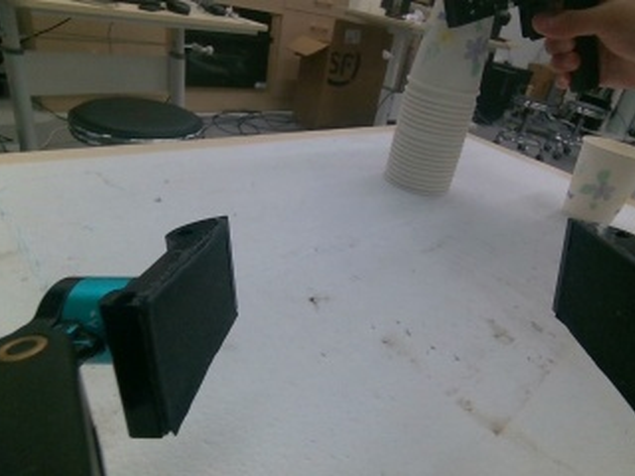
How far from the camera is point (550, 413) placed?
205mm

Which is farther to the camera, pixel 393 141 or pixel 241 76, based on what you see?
pixel 241 76

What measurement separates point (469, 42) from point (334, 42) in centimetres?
240.0

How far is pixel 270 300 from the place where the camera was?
253 mm

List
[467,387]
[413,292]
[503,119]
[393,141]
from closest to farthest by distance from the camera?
[467,387] → [413,292] → [393,141] → [503,119]

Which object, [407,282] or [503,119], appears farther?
[503,119]

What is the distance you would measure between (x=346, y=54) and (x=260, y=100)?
0.69m

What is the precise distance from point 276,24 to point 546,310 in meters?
2.90

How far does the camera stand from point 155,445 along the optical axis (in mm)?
169

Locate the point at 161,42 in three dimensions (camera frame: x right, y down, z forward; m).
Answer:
(-0.741, -0.939, 2.133)

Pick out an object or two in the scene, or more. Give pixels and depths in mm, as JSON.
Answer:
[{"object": "single printed cup", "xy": [610, 181], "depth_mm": 407}]

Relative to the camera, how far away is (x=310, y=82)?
2.79 metres

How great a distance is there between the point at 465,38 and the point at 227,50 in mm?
2625

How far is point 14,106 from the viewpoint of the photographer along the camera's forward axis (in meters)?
1.56

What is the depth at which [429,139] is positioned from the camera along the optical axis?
40.4 centimetres

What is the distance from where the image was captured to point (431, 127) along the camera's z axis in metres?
0.40

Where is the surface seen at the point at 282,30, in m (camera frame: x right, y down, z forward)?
(-0.219, -1.346, 2.815)

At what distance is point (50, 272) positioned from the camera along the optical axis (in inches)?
9.71
